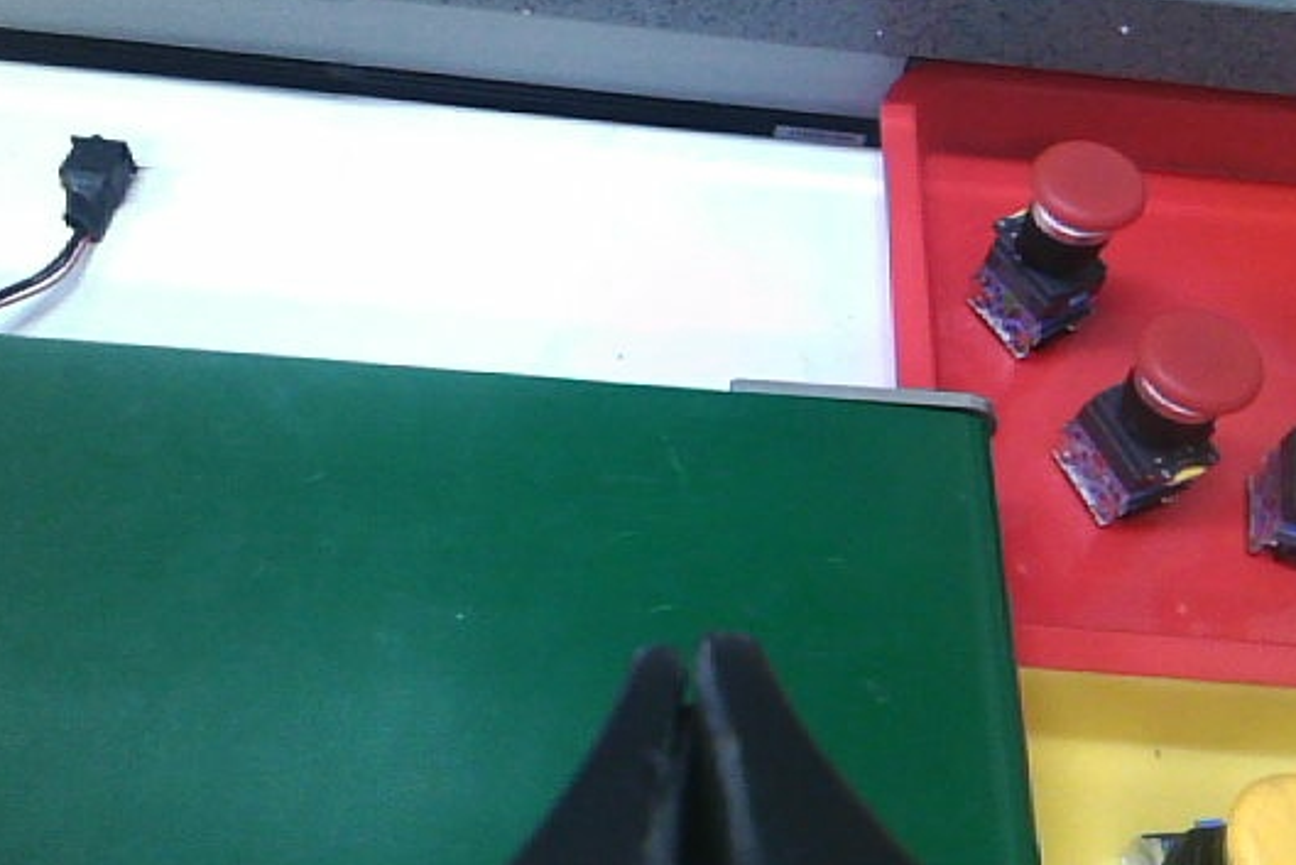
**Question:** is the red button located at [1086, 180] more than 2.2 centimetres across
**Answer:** yes

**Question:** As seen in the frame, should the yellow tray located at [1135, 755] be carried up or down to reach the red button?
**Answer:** up

